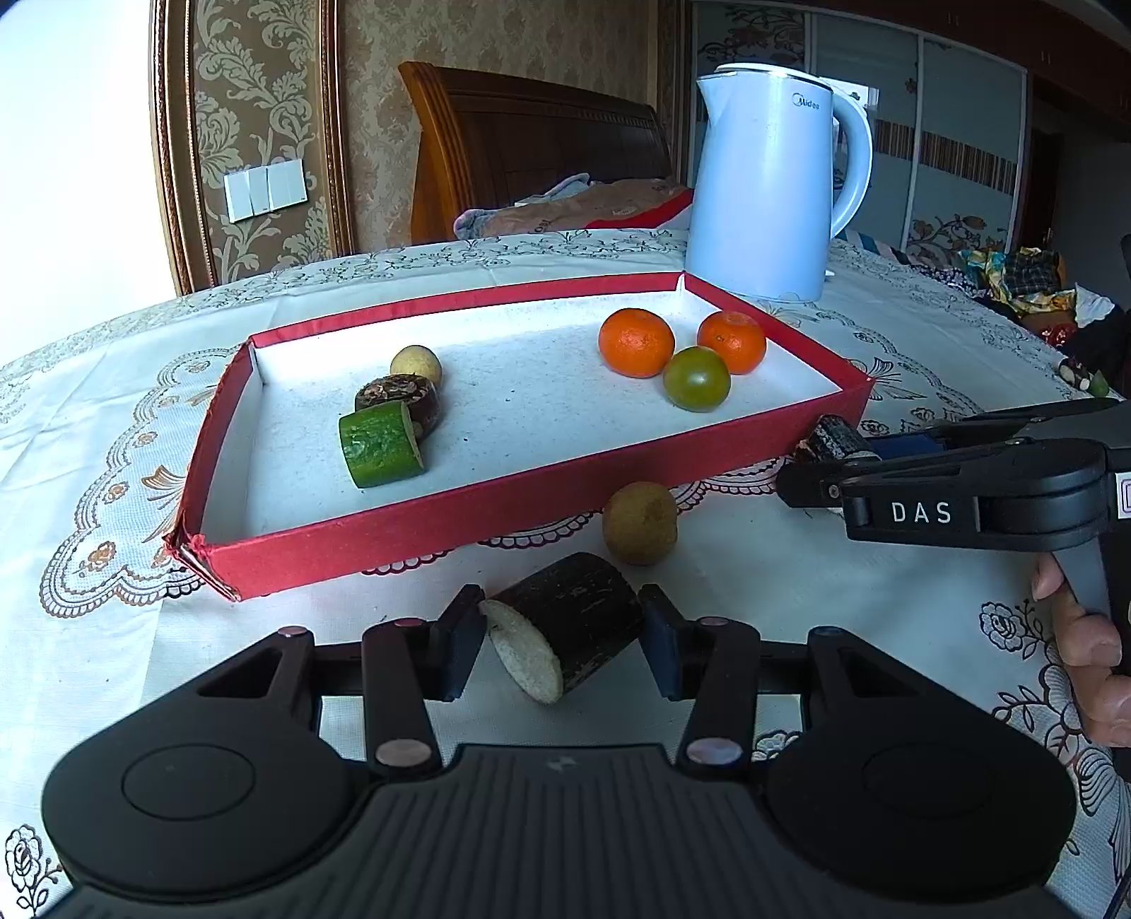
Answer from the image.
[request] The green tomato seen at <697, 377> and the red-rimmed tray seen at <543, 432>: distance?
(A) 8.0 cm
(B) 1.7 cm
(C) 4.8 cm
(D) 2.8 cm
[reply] (A) 8.0 cm
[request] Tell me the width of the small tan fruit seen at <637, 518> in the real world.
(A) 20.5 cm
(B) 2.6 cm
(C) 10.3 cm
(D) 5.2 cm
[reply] (B) 2.6 cm
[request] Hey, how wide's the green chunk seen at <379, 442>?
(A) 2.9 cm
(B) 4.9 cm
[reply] (A) 2.9 cm
